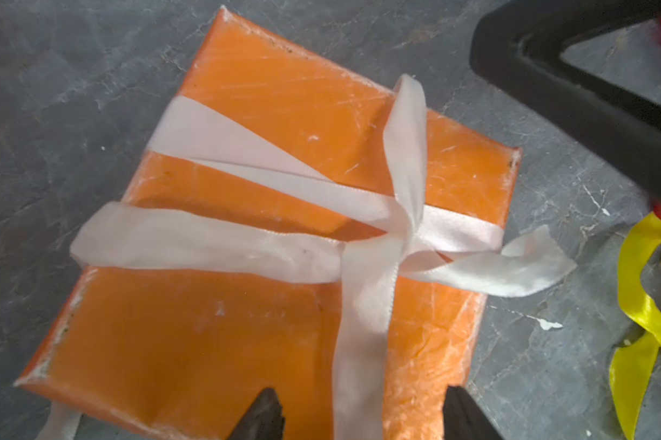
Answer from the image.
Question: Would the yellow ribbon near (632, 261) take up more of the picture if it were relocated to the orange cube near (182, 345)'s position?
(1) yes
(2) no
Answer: 1

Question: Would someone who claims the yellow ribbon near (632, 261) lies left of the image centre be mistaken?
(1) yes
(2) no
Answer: 1

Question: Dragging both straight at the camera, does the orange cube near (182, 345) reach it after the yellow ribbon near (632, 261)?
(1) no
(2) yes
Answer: 1

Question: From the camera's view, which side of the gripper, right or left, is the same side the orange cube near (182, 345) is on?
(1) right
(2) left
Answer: 2

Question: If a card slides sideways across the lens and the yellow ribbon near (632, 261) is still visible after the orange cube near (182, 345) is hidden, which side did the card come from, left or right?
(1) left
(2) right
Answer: 1

